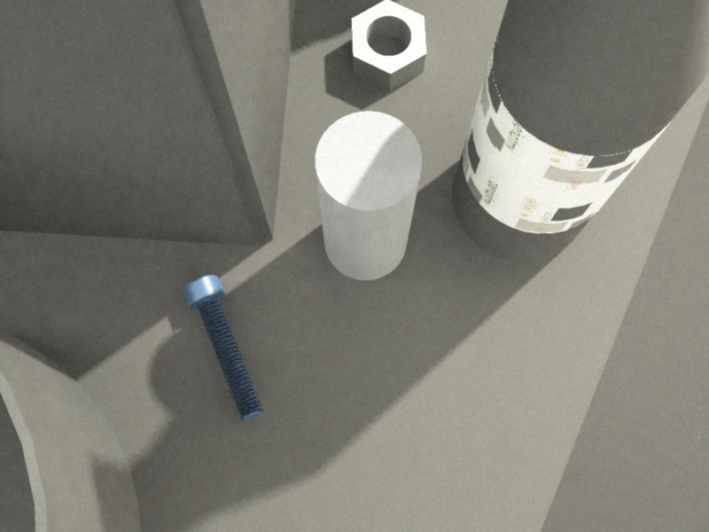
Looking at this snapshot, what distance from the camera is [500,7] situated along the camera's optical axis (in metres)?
0.402

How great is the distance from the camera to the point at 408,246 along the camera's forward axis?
0.370 metres

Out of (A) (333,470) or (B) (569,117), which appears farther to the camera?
(A) (333,470)

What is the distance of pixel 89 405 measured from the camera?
33.4 cm

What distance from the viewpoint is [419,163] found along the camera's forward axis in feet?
0.933

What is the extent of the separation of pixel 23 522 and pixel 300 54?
0.763 feet

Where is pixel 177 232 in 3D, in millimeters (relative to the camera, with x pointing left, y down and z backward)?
(74, -14, -359)

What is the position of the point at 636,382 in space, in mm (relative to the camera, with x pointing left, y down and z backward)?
(-390, 161, -1182)

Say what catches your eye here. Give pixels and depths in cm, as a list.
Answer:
- bolt [223, 342]: 34.7 cm
- nut [389, 26]: 39.0 cm

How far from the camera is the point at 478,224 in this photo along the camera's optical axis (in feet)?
1.151

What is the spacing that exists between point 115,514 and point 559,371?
183 millimetres

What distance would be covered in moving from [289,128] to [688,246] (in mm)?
992

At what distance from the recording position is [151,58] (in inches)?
8.53

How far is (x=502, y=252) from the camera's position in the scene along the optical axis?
36.1 centimetres

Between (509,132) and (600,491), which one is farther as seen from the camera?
(600,491)

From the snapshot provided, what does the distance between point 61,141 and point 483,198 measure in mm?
153

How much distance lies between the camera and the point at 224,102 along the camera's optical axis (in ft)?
0.807

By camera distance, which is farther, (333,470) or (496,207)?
(333,470)
